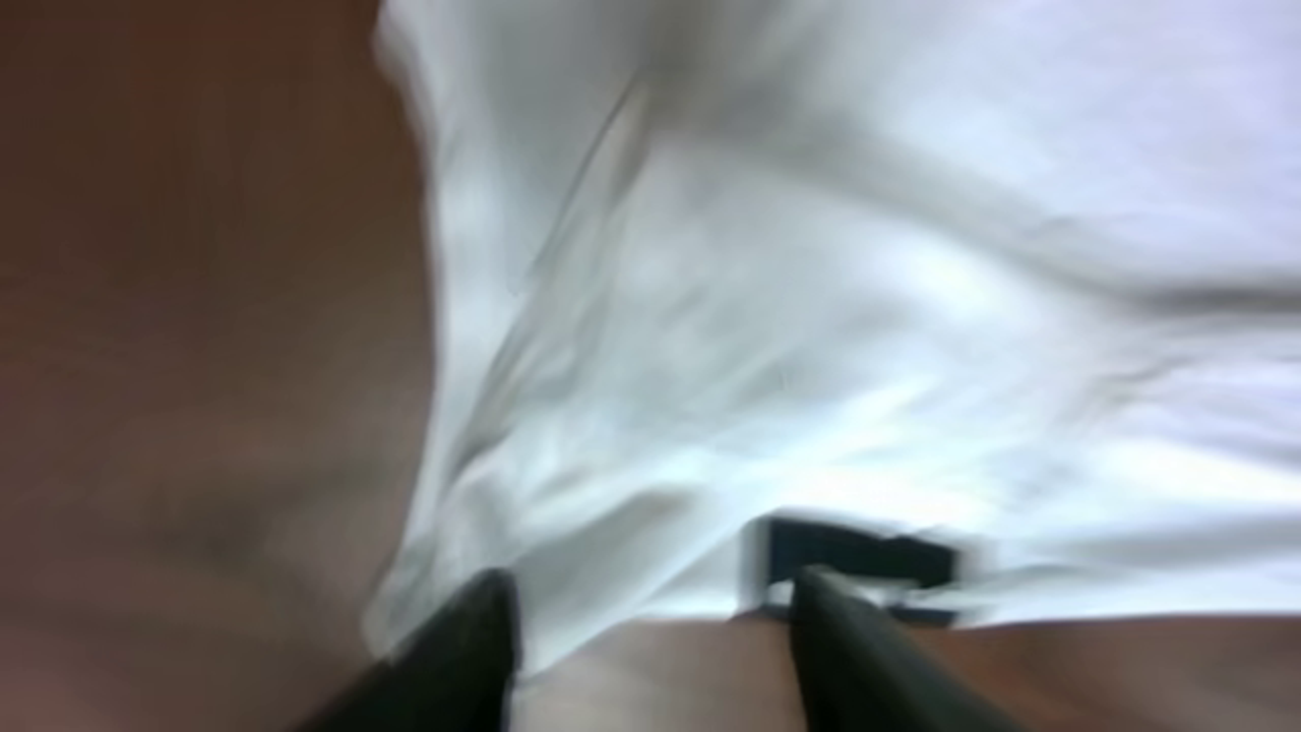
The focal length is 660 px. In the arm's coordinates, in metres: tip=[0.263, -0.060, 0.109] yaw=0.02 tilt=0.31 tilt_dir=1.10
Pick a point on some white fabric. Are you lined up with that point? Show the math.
White fabric: pixel (864, 245)
Spot straight below the gripper: (596, 404)
Offset right in the picture ≈ 0.087 m
Offset up in the picture ≈ 0.051 m
Picture right, in the arm's axes = (cos(yaw), sin(yaw)) = (cos(0.02), sin(0.02)) = (1.000, 0.020)
Picture up, in the arm's axes = (-sin(yaw), cos(yaw)) = (-0.020, 1.000)
Move = offset right · picture right + offset up · picture up = 0.087 · (1.000, 0.020) + 0.051 · (-0.020, 1.000) = (0.086, 0.053) m
Target = tip + move = (0.263, -0.060) + (0.086, 0.053) = (0.349, -0.007) m
Distance to move = √(0.086² + 0.053²) = 0.101 m
Lined up (within 0.02 m)? 0.101 ≥ 0.02, so no
